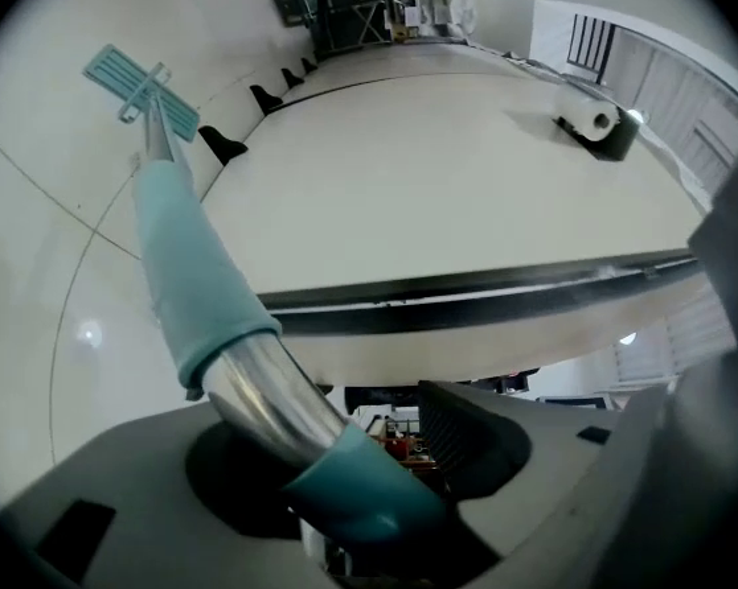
Distance of the surface at (523,225) from camera < 40 centimeters?
yes
The surface at (471,280) is how far from the camera? Roughly is fine.
~19 centimeters
Answer this for the image: the surface at (423,118) closer to the camera than the surface at (458,259)?
no
I want to know how far the surface at (458,259) is from the surface at (471,280). Roughly is fine.
~3 centimeters
I'd like the distance from the camera to the surface at (355,300). Roughly is fine.
~22 centimeters
Work out how far the surface at (423,118) is from the surface at (476,192). Roughly is fine.
~27 centimeters
